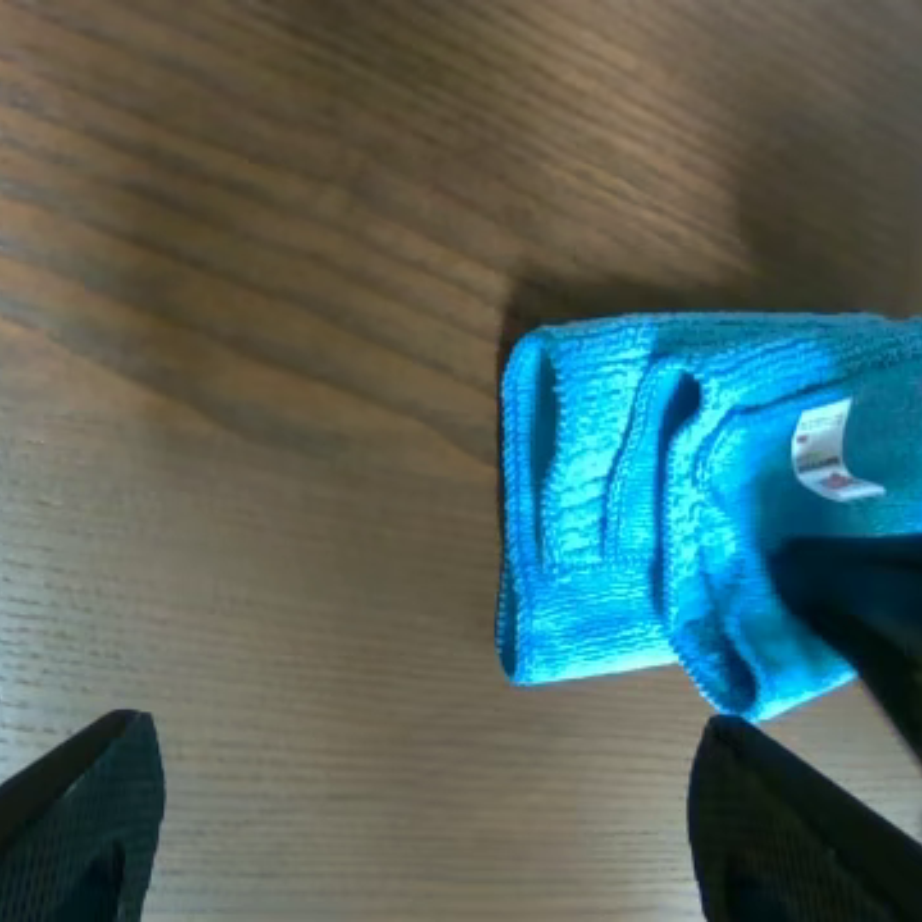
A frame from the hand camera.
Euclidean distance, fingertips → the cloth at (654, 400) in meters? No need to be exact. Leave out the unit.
0.16
